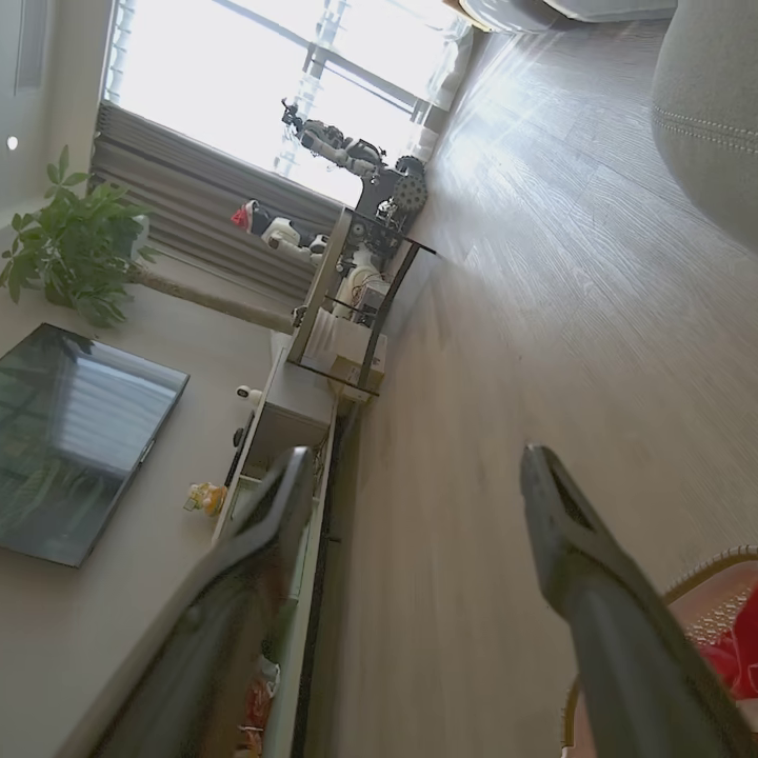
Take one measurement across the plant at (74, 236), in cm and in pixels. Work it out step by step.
Actual size ≈ 71.8 cm
Edges: (15, 214), (134, 260)
Size in the image = √((134 − 15)² + (260 − 214)²) = 128 px
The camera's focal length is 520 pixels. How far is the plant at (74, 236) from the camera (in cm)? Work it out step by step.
Depth = focal length × actual size / size in the image = 520 × 71.8 / 128 = 291.7 cm
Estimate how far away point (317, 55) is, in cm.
336.0
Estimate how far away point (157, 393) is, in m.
2.555
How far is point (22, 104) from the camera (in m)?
3.223
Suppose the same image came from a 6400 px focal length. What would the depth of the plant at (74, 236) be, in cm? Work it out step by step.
Depth = focal length × actual size / size in the image = 6400 × 71.8 / 128 = 3590.0 cm
